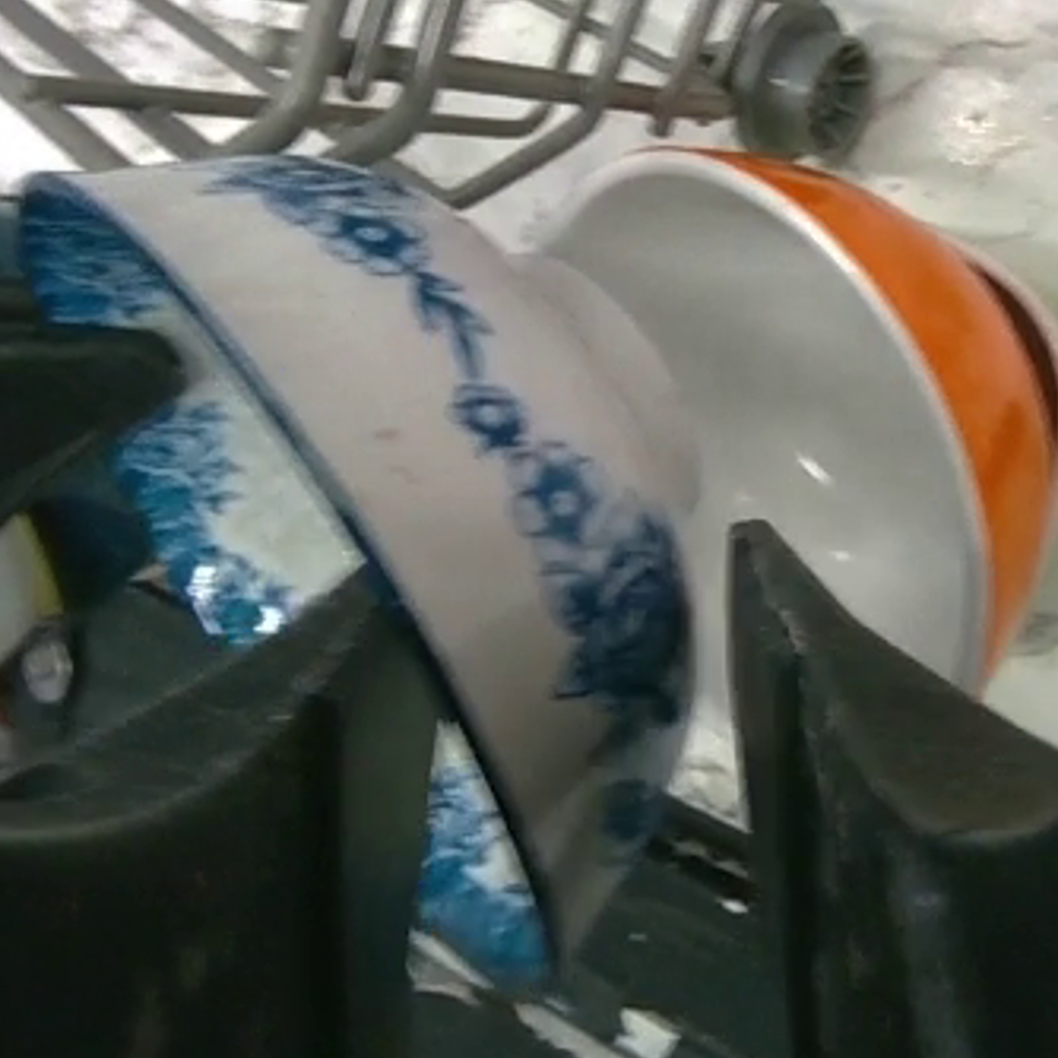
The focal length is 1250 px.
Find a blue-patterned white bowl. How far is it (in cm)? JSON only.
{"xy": [426, 407], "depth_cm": 11.9}
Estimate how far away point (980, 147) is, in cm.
26.8
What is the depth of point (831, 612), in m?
0.109
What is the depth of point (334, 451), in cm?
11.4
